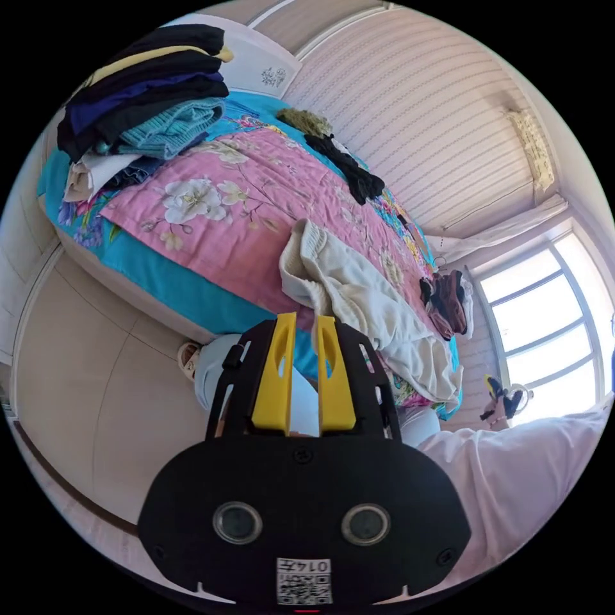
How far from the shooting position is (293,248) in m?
0.294

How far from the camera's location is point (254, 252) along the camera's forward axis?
0.287 m

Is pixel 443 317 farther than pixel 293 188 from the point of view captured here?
Yes

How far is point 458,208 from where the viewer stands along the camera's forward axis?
1.414 meters

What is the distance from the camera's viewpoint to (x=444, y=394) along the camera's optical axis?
0.535 metres

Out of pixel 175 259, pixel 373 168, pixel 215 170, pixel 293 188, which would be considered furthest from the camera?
pixel 373 168

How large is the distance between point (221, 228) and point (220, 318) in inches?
5.84

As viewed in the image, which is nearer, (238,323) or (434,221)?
(238,323)

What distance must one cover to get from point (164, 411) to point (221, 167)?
0.845m

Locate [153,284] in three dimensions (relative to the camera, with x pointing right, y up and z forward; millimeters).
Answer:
(-251, 48, 220)

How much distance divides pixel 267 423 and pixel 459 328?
1.033m

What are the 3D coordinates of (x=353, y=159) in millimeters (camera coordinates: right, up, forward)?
(307, 1114, 1001)

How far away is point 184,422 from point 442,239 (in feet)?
8.766

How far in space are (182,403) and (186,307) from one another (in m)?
0.600

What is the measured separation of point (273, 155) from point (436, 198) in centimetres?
198.0

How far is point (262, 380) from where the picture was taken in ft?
0.245

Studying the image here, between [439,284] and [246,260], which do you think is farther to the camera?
[439,284]

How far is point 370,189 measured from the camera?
0.862 metres

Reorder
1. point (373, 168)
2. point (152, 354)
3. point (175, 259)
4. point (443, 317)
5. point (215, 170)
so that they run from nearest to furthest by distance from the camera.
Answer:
1. point (175, 259)
2. point (215, 170)
3. point (152, 354)
4. point (443, 317)
5. point (373, 168)

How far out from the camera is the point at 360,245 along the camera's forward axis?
1.820 feet

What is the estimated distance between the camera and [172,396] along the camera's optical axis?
1.838ft

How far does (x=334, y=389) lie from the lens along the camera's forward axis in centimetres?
7.2

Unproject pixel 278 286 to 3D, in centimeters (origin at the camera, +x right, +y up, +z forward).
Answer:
(-5.4, 4.8, 30.2)
